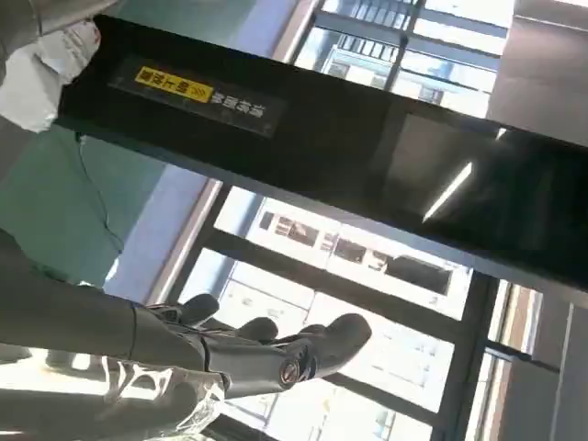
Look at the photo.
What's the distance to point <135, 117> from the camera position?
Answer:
around 426 mm
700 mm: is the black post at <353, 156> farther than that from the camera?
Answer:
nope
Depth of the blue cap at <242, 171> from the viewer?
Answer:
I'd need a view that shows the blue cap, and this one doesn't.
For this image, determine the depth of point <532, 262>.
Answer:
around 379 mm
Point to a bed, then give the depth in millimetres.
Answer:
The camera can't see the bed from here.
